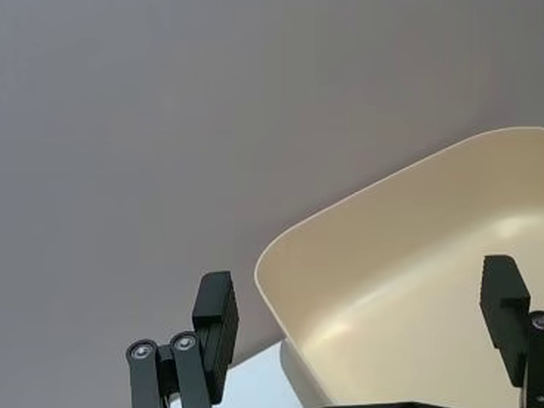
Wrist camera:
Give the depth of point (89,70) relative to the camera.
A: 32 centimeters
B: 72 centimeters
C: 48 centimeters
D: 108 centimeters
A: 32 centimeters
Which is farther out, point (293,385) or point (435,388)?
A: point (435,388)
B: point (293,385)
B: point (293,385)
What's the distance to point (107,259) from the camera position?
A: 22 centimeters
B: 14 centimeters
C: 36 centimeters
C: 36 centimeters
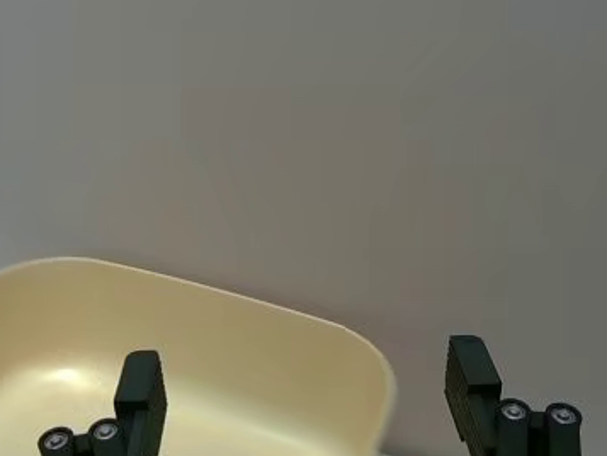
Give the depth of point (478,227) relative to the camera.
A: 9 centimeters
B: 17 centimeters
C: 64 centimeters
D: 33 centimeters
D: 33 centimeters
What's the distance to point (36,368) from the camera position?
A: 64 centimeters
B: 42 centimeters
B: 42 centimeters
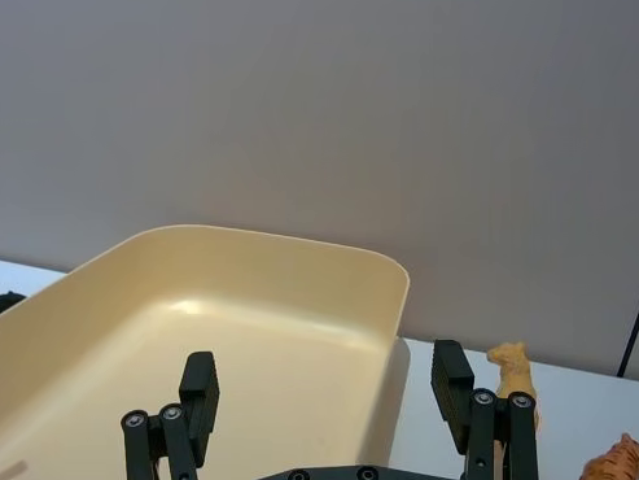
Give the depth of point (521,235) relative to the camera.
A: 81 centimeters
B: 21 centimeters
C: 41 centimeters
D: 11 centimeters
C: 41 centimeters
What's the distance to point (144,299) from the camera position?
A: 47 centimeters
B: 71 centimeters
A: 47 centimeters
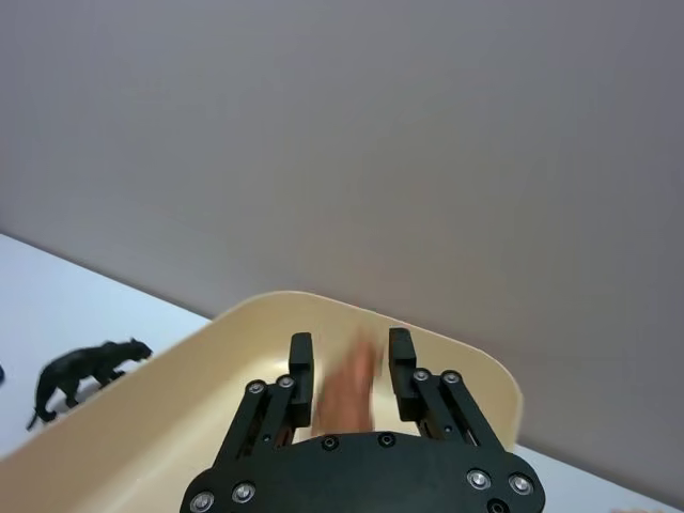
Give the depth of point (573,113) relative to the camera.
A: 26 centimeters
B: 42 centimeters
A: 26 centimeters
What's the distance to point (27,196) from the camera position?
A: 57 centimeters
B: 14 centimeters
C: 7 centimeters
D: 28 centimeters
A: 57 centimeters
